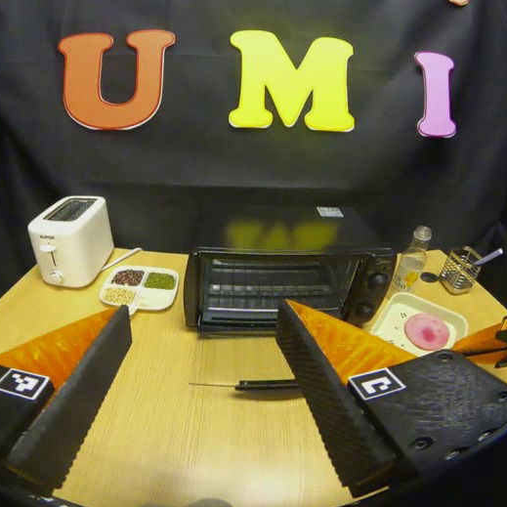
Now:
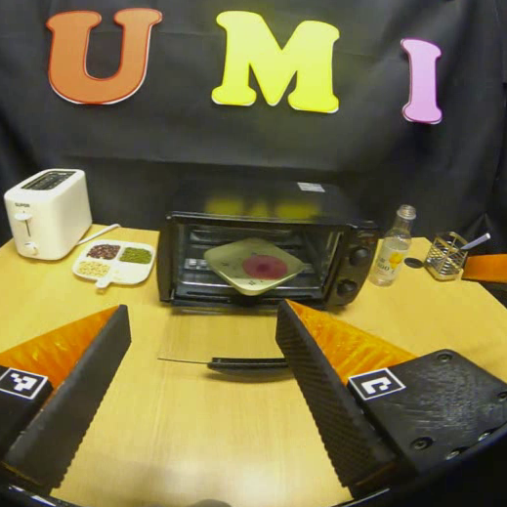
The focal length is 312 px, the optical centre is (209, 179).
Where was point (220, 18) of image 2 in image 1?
[234, 38]
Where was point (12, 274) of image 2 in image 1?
[38, 302]
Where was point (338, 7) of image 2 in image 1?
[351, 21]
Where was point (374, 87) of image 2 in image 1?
[389, 103]
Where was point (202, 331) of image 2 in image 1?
[228, 354]
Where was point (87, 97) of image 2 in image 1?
[104, 122]
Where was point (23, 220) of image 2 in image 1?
[49, 251]
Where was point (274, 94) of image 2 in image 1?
[291, 114]
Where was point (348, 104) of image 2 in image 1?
[363, 121]
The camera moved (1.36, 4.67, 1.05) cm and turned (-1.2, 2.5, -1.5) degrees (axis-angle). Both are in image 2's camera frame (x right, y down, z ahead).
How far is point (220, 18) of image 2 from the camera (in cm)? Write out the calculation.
Match in image 1: (234, 38)
Lens distortion: too large to triangulate
Estimated depth ≈ 69.4 cm
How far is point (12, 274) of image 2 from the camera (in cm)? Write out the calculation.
Match in image 1: (38, 302)
Lens distortion: too large to triangulate
Estimated depth ≈ 46.6 cm
